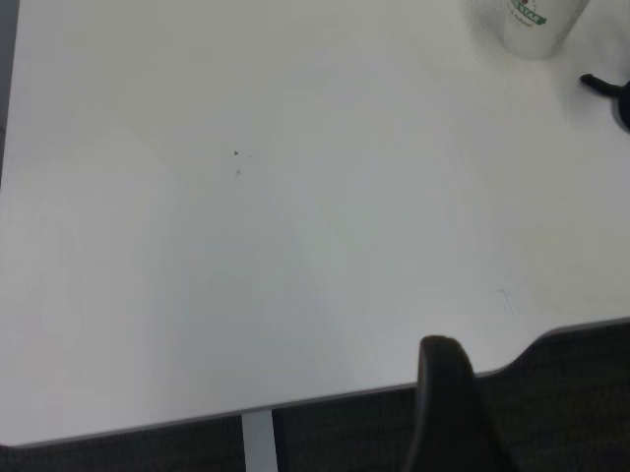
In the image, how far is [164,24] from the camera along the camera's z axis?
64.0cm

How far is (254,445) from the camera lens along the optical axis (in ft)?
4.50

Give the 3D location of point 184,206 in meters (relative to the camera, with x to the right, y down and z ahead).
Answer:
(-0.124, -0.033, 0.548)

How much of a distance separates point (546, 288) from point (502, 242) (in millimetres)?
52

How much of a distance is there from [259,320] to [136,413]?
4.66 inches

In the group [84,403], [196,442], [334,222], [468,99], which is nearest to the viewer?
[84,403]

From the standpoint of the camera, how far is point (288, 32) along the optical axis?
625mm

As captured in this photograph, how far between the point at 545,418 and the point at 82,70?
119.7 cm

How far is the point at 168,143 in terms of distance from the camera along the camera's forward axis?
1.896 feet

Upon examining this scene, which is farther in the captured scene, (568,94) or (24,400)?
(568,94)

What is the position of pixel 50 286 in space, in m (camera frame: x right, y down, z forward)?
(-0.232, 0.037, 0.522)

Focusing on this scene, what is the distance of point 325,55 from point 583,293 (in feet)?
1.09

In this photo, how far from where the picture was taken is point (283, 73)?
604 millimetres

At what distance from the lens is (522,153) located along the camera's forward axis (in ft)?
1.80

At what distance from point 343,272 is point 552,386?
3.483ft

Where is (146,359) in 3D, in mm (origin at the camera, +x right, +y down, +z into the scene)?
(-142, 94, 490)

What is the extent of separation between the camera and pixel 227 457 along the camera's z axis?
1.37 metres

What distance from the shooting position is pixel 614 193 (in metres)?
0.53

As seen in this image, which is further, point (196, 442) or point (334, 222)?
point (196, 442)

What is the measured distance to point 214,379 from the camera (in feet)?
1.58

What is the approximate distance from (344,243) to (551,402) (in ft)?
3.46

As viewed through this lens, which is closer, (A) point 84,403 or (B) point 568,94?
(A) point 84,403

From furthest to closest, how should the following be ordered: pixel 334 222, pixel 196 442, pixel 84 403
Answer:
pixel 196 442 > pixel 334 222 > pixel 84 403
